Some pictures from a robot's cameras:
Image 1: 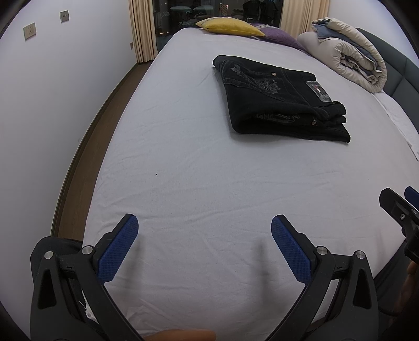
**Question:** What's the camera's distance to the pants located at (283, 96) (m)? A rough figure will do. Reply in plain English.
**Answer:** Along the camera's viewing axis, the pants located at (283, 96) are 0.23m out.

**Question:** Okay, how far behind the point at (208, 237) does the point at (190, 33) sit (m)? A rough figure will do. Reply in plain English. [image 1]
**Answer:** The front-to-back separation from the point at (208, 237) back to the point at (190, 33) is 0.61m.

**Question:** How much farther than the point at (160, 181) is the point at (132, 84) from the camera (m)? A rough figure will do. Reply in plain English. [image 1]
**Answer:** The additional distance from the camera to the point at (132, 84), beyond the point at (160, 181), is 1.37m.

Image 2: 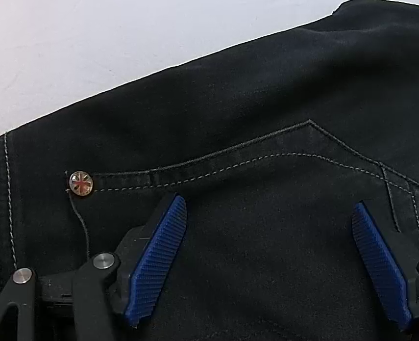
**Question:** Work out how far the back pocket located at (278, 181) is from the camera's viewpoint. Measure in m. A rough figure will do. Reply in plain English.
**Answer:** The back pocket located at (278, 181) sits 0.14m from the camera.

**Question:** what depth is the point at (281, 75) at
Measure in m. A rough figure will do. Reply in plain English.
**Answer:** The camera's distance to the point at (281, 75) comes out to 0.16m.

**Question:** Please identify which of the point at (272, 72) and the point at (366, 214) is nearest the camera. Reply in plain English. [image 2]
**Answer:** Out of the point at (272, 72) and the point at (366, 214), closest to the camera is the point at (366, 214).

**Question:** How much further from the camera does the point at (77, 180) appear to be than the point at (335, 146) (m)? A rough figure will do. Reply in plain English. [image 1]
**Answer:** The point at (77, 180) is more remote from the camera than the point at (335, 146) by 0.67m.

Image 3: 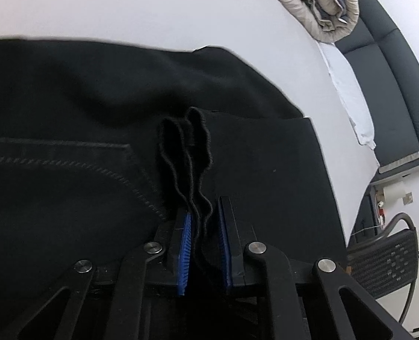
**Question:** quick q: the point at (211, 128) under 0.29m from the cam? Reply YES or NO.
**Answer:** YES

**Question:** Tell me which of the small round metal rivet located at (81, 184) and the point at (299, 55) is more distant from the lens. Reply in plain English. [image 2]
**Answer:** In terms of distance to the camera, between the small round metal rivet located at (81, 184) and the point at (299, 55) the larger belongs to the point at (299, 55).

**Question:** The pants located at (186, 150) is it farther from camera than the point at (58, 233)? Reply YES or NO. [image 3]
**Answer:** YES

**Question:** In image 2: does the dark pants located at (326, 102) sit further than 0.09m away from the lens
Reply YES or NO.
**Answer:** YES

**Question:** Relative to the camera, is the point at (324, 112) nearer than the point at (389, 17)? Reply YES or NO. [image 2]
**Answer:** YES

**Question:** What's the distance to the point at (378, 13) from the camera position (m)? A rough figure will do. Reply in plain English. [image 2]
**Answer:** The point at (378, 13) appears at a camera distance of 0.19m.

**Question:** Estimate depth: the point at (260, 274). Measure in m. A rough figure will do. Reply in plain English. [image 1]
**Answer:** From where the picture was taken, the point at (260, 274) is about 0.11m away.

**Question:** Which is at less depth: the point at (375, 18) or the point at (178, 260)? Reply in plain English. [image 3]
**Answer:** For the point at (375, 18) versus the point at (178, 260), closer to the camera is the point at (178, 260).

